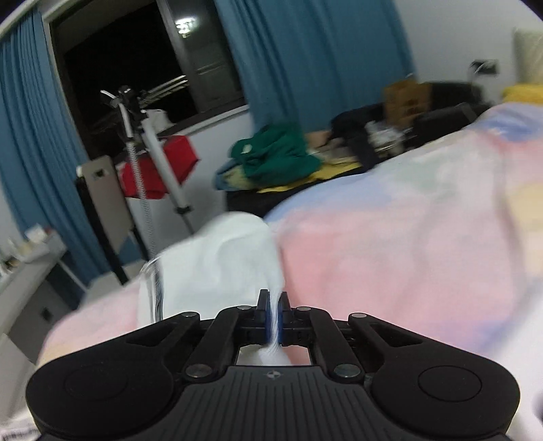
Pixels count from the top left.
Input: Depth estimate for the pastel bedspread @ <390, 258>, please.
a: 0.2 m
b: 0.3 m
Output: b: 0.3 m
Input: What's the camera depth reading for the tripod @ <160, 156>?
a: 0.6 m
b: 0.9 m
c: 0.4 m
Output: b: 0.9 m
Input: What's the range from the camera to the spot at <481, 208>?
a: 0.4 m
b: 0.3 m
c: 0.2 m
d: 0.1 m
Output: b: 0.3 m
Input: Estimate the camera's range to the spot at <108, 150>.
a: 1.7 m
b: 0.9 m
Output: a: 1.7 m
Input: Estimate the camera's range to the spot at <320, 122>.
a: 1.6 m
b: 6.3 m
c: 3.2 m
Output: a: 1.6 m
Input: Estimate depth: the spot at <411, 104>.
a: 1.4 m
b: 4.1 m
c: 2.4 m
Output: a: 1.4 m
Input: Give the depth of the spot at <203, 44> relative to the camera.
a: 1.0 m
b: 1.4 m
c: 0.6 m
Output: b: 1.4 m
